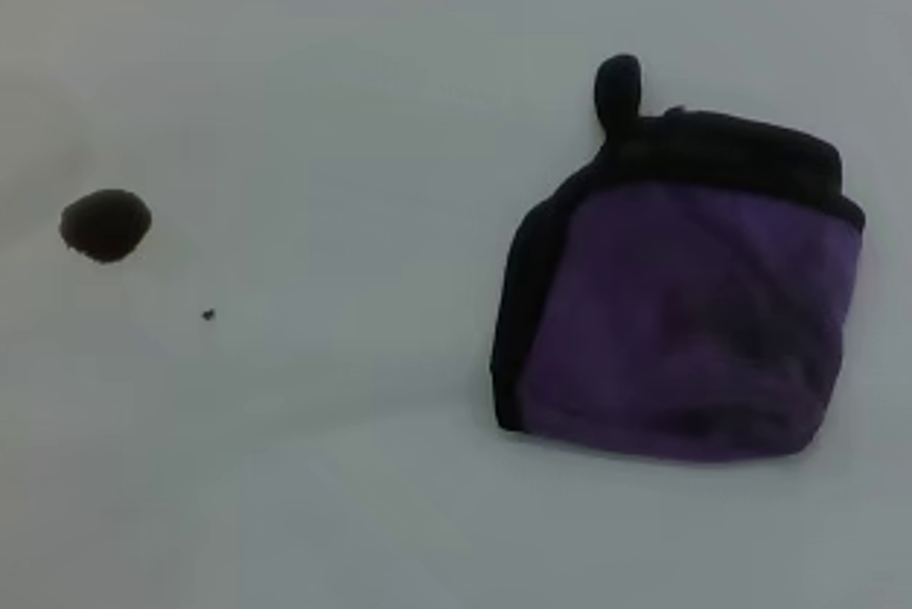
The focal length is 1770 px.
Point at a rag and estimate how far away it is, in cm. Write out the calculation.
Location: (689, 295)
Opposite edges: (513, 235), (852, 295)
Apparent span = √((852 − 513)² + (295 − 235)²) = 344 px
Actual span ≈ 11.2 cm
Distance from the camera = focal length × actual span / apparent span = 1770 × 11.2 / 344 = 57.6 cm
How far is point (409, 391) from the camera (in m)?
0.568
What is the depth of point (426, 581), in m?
0.530
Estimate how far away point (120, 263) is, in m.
0.603
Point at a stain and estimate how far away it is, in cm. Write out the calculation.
Location: (103, 225)
Opposite edges: (59, 227), (150, 227)
Apparent span = 150 − 59 = 91 px
Actual span ≈ 3.1 cm
Distance from the camera = focal length × actual span / apparent span = 1770 × 3.1 / 91 = 60.3 cm
